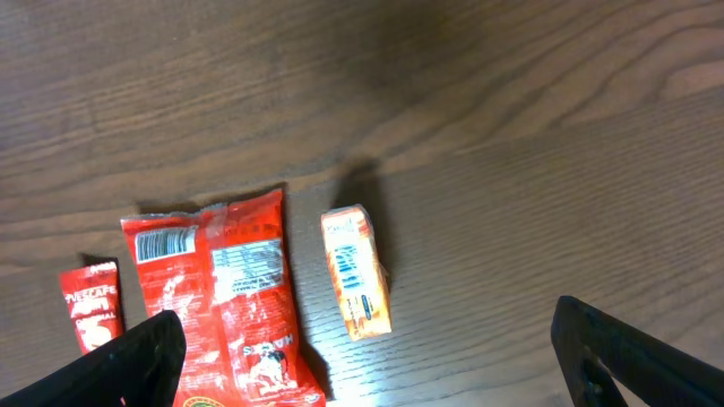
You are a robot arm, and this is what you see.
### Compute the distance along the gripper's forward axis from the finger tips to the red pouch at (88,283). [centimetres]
Depth-wise, along the approach, the red pouch at (88,283) lies in front of the fingers by 14 centimetres.

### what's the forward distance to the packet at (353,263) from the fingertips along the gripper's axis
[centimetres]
Ignoring sideways offset, the packet at (353,263) is ahead of the fingertips along the gripper's pointing direction by 10 centimetres.

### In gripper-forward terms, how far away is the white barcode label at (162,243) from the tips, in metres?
Projected onto the approach axis, the distance from the fingertips to the white barcode label at (162,243) comes to 0.13 metres.

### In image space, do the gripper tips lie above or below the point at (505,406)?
In the image, the gripper tips are above the point at (505,406).

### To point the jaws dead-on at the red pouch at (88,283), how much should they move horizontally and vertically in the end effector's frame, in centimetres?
In the gripper's frame, pointing the fingers straight at the red pouch at (88,283) calls for a shift of 19 centimetres to the left and 9 centimetres down.

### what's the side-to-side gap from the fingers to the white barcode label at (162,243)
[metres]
In the left-right direction, the white barcode label at (162,243) is displaced from the claw by 0.13 metres to the left.

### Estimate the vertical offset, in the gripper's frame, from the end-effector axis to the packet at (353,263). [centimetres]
For the arm to point straight at the packet at (353,263), its up/down shift in the end effector's frame is 5 centimetres down.

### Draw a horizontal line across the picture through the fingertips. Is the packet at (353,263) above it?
Yes.

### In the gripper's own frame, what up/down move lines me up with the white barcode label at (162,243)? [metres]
For the arm to point straight at the white barcode label at (162,243), its up/down shift in the gripper's own frame is 0.05 metres down.

